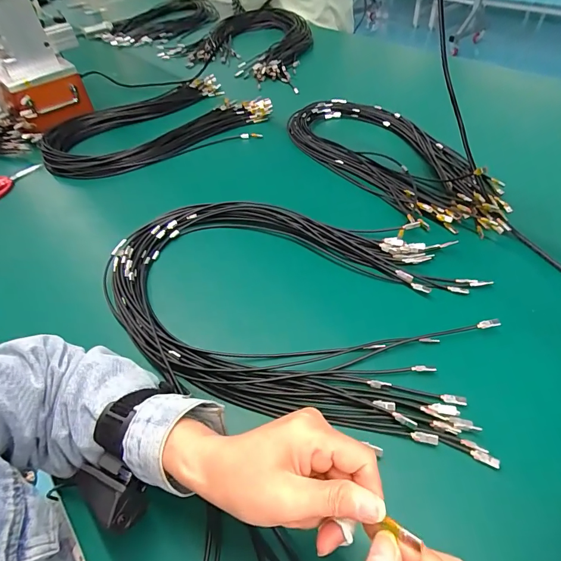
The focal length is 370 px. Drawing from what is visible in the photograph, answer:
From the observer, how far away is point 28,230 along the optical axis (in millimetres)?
742

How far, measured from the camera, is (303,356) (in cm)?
42.7

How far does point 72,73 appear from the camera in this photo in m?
0.88

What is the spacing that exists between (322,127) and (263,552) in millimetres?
784

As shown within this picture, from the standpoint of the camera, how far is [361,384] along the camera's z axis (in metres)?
0.39

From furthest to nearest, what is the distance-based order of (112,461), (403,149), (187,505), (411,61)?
(411,61), (403,149), (187,505), (112,461)

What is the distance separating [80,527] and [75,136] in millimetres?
835

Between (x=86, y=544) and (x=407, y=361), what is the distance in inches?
13.90

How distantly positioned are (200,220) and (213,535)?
1.431 ft

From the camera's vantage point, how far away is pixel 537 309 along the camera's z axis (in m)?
0.45

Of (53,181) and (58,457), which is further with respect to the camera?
(53,181)

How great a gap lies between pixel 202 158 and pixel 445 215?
513 mm

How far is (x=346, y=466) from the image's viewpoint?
21.7 centimetres

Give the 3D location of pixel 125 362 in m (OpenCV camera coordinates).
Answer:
(-0.145, 0.077, 0.346)

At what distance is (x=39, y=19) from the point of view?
86.2cm

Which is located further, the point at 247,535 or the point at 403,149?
the point at 403,149

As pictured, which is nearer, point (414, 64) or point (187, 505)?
point (187, 505)

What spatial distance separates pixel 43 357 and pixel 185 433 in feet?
0.54

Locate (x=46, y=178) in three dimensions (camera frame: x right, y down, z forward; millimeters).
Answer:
(-482, -210, 760)

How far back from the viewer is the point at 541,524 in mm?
305

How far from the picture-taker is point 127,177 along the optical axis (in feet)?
2.48

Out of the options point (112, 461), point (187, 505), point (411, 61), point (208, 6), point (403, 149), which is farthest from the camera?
point (208, 6)

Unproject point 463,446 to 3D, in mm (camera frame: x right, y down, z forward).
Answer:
(171, 156, 347)
